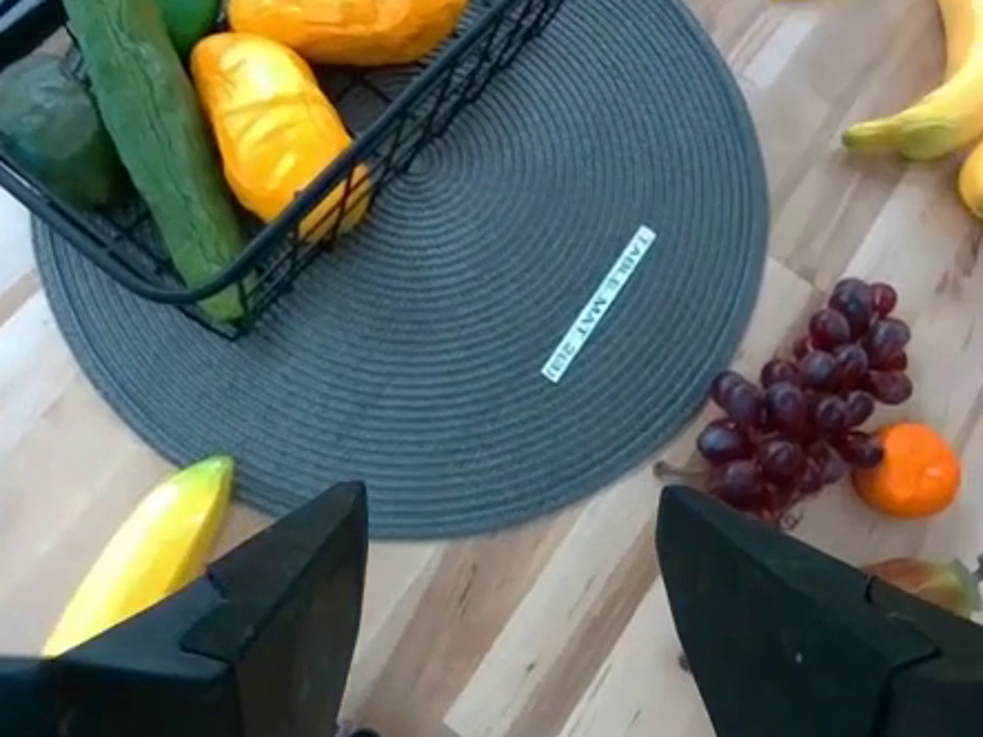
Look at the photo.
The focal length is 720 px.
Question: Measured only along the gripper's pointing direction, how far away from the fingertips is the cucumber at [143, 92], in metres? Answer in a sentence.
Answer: The approach-axis offset between the TCP and the cucumber at [143, 92] is 0.228 metres.

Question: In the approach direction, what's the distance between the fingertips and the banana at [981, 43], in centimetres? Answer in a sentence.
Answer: For the fingertips to be even with the banana at [981, 43], the arm must advance 32.3 centimetres.

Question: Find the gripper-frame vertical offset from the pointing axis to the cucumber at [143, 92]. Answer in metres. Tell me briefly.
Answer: It's 0.073 metres up.

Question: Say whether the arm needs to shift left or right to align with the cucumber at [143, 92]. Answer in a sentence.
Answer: From the hand's current position, the cucumber at [143, 92] is to the left.

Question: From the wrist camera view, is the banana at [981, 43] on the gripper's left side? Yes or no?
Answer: no

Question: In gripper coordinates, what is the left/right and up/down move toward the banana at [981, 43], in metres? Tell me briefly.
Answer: Go 0.265 metres right and 0.102 metres up.

